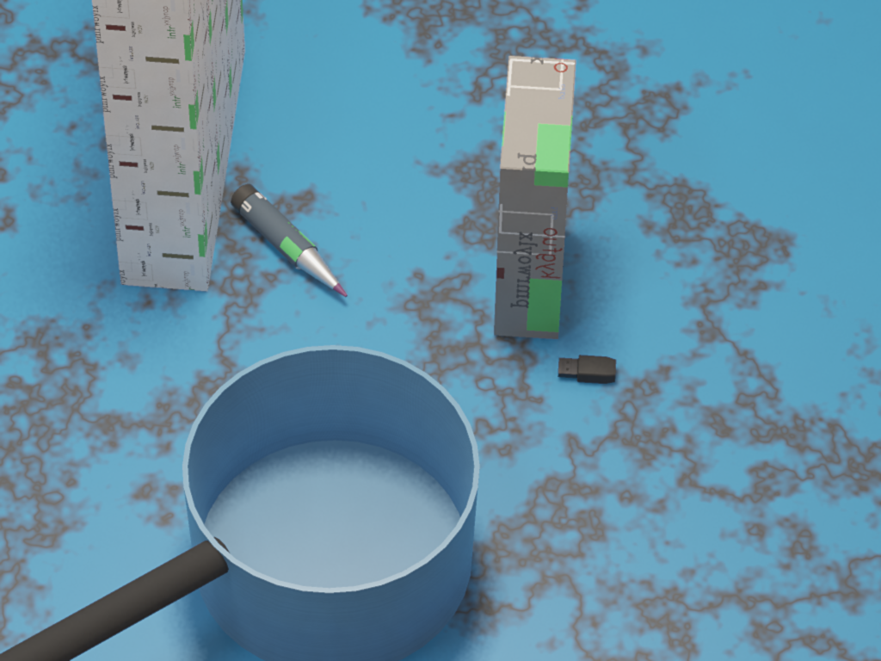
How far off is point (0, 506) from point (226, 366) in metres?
0.168

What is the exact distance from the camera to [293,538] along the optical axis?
214.4cm

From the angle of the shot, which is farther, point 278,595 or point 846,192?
point 846,192

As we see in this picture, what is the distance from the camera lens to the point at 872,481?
2177 mm

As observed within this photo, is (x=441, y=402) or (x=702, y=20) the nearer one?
(x=441, y=402)

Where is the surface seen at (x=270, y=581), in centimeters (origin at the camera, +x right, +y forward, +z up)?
(-9.5, 202.0, -14.0)

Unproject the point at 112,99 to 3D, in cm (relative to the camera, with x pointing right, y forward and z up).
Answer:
(-19.2, 210.9, 13.5)

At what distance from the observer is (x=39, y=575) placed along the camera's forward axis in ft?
6.994

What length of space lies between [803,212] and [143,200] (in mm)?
426

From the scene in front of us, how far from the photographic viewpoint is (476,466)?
2066 mm

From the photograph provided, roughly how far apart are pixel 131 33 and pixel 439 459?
31.5 centimetres

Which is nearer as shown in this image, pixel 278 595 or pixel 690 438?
pixel 278 595

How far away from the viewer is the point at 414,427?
7.048 ft

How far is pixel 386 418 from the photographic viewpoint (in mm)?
2157

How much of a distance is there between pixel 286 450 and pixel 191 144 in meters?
0.196

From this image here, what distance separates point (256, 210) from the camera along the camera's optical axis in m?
2.271

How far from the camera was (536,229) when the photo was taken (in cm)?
214.7
